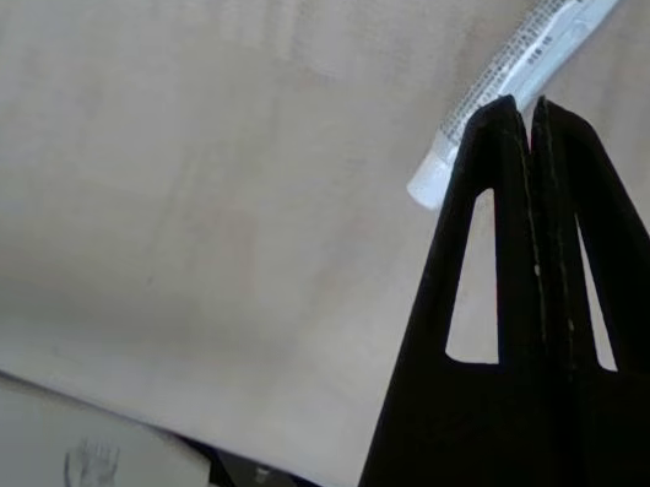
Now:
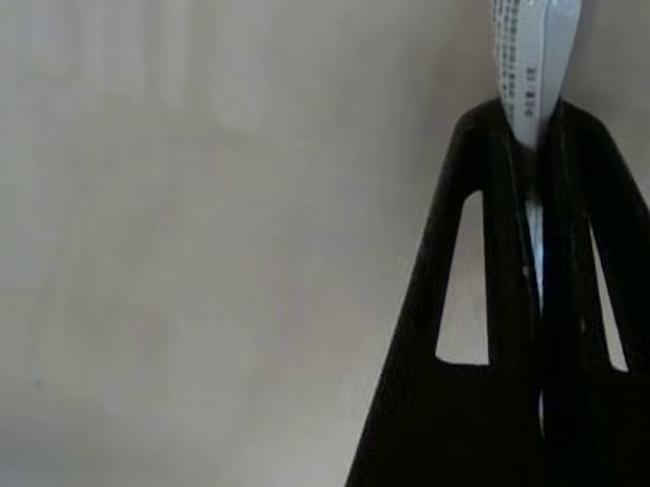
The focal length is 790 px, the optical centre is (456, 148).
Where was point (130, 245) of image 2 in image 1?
[235, 166]
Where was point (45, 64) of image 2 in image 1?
[193, 24]
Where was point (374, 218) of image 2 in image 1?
[420, 146]
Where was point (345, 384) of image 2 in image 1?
[388, 289]
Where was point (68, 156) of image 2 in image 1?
[199, 94]
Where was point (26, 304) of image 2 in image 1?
[150, 213]
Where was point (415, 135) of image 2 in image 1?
[453, 81]
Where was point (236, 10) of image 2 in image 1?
out of view
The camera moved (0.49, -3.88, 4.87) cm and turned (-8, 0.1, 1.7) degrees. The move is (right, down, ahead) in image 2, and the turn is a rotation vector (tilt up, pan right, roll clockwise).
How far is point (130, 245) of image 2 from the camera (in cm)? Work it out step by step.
Same point in image 1: (235, 166)
Lens distortion: small
Without the rotation = (235, 166) rotated by (8, -0.1, -1.7) degrees = (231, 62)
Shift in y = 62 − 245 = -183 px
Pixels from centre = 62 − 148 = -86 px
Depth = (focal length × move down − pixels from centre × move ahead) ÷ shift = (790 × (-3.88) − (-86) × 4.87) ÷ (-183) = (-3065.2 − (-418.82)) ÷ (-183) = -2646.38 ÷ (-183) = 14.5 cm
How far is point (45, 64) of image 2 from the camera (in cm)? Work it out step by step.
Same point in image 1: (193, 24)
Lens distortion: small
Without the rotation = (193, 24) rotated by (8, -0.1, -1.7) degrees = (178, -84)
Shift in y = -84 − 64 = -148 px
Pixels from centre = -84 − 148 = -232 px
Depth = (focal length × move down − pixels from centre × move ahead) ÷ shift = (790 × (-3.88) − (-232) × 4.87) ÷ (-148) = (-3065.2 − (-1129.84)) ÷ (-148) = -1935.36 ÷ (-148) = 13.1 cm
